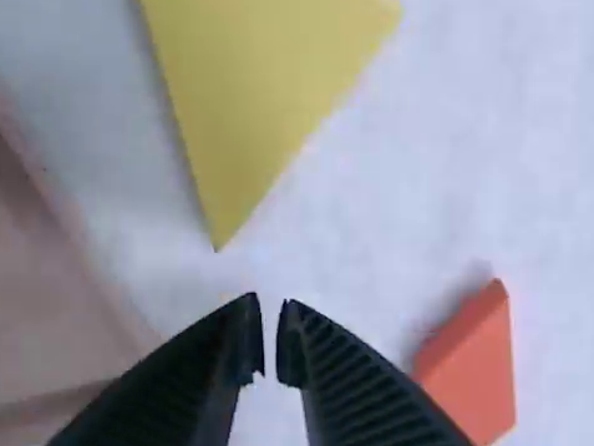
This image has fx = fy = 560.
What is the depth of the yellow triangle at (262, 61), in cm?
12.7
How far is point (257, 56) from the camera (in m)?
0.130
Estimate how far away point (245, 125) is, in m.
0.139
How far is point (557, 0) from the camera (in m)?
0.120
